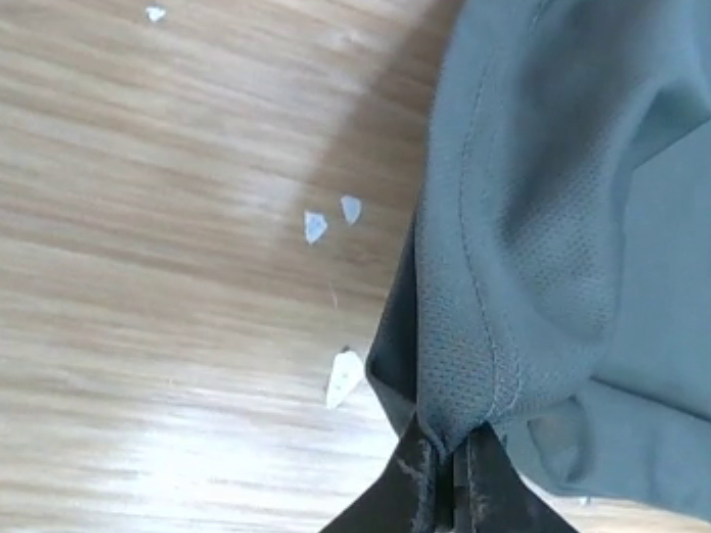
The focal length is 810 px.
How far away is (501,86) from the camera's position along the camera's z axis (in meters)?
0.205

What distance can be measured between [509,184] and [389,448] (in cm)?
8.1

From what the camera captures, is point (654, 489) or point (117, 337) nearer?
point (117, 337)

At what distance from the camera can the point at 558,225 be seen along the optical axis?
187 mm

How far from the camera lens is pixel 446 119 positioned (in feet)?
0.644

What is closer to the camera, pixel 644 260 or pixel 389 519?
pixel 389 519

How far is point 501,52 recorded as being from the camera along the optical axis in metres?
0.206

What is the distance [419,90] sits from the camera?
209mm

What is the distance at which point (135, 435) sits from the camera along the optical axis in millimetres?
205

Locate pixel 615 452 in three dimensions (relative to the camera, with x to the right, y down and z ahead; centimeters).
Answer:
(8.0, 5.7, 23.4)

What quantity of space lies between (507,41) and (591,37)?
0.023 m

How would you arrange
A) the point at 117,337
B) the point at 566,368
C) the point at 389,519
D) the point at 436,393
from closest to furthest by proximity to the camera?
the point at 389,519
the point at 436,393
the point at 566,368
the point at 117,337

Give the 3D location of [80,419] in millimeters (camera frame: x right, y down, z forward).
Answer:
(-65, 37, 201)

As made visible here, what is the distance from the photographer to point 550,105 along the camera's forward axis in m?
0.204

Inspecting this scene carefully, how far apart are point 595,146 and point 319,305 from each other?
0.264 ft

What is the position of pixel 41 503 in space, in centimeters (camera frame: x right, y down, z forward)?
(-7.5, 5.8, 20.2)

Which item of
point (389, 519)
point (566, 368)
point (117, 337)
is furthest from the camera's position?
point (117, 337)

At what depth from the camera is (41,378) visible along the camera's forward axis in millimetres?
197

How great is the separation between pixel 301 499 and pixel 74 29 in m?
0.127

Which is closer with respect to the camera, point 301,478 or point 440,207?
point 440,207

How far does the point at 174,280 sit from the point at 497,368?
0.288ft

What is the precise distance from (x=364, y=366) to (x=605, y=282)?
2.69 inches

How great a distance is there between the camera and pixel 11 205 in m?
0.190
